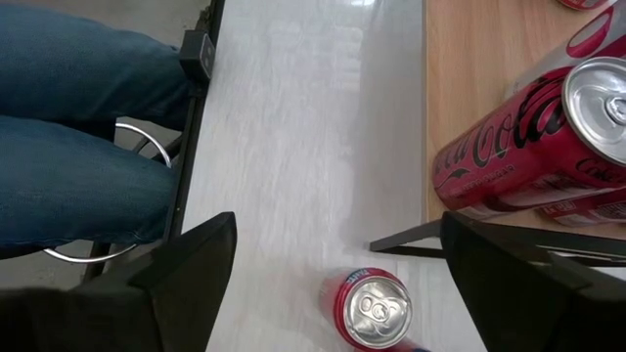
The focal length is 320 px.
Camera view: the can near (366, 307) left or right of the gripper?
right
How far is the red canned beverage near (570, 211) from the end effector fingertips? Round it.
20 cm
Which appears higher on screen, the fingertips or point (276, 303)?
the fingertips
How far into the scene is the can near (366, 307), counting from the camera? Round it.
24 cm
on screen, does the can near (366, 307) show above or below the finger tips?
below
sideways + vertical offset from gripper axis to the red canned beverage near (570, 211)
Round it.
right by 17 cm; down by 4 cm
